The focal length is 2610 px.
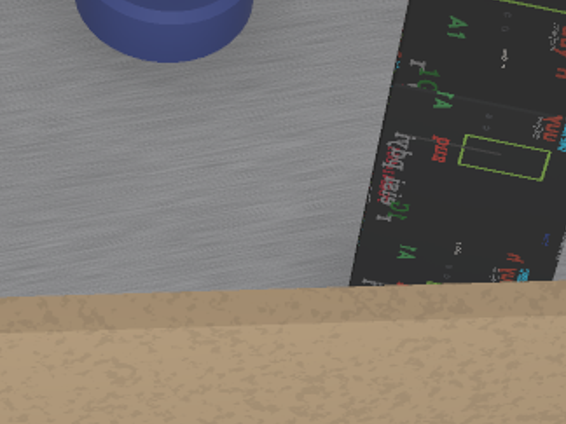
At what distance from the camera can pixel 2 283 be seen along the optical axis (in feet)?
3.54

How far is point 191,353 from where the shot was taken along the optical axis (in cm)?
82.7

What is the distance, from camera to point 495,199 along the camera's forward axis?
3.103 feet

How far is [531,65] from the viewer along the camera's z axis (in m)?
0.91

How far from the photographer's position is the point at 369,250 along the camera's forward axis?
38.83 inches
